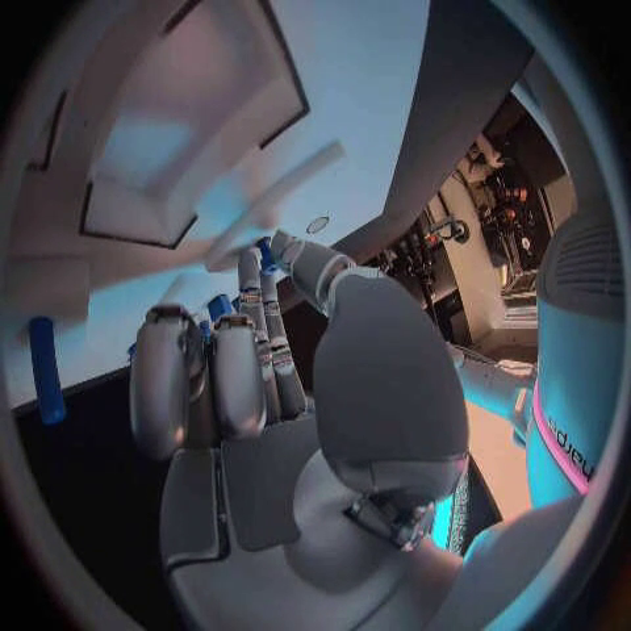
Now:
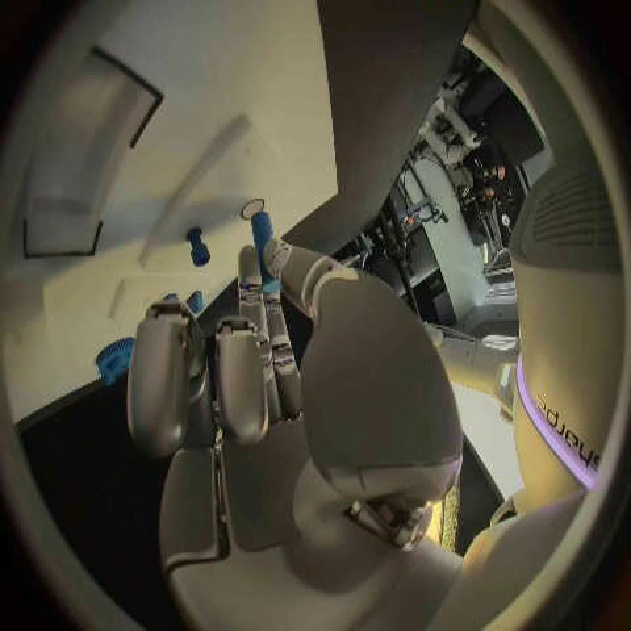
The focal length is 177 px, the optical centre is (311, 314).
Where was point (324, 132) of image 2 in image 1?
[389, 163]
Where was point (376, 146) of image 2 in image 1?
[422, 175]
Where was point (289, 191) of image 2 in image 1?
[347, 210]
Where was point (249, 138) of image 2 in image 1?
[335, 161]
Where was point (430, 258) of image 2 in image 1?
[449, 276]
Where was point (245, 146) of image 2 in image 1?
[330, 167]
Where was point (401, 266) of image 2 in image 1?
[425, 283]
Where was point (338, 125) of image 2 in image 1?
[401, 158]
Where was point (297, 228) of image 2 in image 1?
[341, 242]
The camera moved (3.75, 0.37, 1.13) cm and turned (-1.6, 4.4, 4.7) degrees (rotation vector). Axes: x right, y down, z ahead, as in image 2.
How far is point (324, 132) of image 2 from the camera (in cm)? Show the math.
Same point in image 1: (389, 163)
Lens distortion: too large to triangulate
Depth ≈ 10.8 cm
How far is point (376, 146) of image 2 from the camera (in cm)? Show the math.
Same point in image 1: (422, 175)
Lens distortion: too large to triangulate
Depth ≈ 16.3 cm
